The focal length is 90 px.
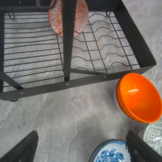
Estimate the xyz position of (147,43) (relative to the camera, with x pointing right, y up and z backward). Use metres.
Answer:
(0.281, 0.148, -0.385)

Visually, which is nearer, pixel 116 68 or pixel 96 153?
pixel 96 153

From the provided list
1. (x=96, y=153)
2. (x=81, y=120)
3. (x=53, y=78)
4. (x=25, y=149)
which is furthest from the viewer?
(x=53, y=78)

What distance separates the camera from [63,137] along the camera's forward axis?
222 mm

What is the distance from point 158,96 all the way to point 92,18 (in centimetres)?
32.9

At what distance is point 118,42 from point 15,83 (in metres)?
0.36

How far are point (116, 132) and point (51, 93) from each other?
0.20 m

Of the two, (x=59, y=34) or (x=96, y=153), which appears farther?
(x=59, y=34)

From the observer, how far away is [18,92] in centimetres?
18.6

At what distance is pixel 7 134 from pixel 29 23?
32.2 cm

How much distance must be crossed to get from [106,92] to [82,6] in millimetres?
244

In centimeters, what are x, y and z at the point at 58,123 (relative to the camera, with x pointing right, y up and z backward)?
(-5.7, -10.2, -23.1)

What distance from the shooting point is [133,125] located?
25.7 cm

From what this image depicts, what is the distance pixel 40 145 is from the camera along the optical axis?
210 mm

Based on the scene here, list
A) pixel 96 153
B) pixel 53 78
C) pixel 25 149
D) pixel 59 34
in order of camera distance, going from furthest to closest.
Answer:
1. pixel 59 34
2. pixel 53 78
3. pixel 96 153
4. pixel 25 149

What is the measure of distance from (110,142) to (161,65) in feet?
1.18

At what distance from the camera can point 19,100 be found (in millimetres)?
237

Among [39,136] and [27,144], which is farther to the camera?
[39,136]

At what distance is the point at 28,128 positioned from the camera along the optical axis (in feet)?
0.71

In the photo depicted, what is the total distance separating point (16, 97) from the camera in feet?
0.69

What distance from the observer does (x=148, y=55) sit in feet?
0.89

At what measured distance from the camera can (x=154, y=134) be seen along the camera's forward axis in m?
0.24

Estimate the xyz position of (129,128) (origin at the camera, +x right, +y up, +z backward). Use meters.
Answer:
(0.136, -0.125, -0.253)
